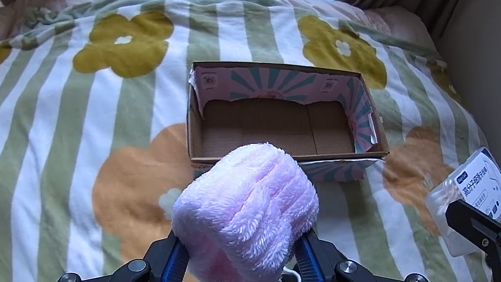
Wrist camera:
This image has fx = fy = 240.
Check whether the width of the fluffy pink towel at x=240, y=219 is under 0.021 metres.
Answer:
no
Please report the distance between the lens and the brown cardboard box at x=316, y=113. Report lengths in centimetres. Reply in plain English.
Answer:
Relative to the camera, the brown cardboard box at x=316, y=113 sits at a depth of 47 centimetres.
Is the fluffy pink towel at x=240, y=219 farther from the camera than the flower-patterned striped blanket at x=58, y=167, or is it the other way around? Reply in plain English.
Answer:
Of the fluffy pink towel at x=240, y=219 and the flower-patterned striped blanket at x=58, y=167, the more remote from the camera is the flower-patterned striped blanket.
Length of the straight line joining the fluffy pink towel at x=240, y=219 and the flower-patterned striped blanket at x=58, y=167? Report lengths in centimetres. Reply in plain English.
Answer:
The 3D distance between the fluffy pink towel at x=240, y=219 and the flower-patterned striped blanket at x=58, y=167 comes to 43 centimetres.
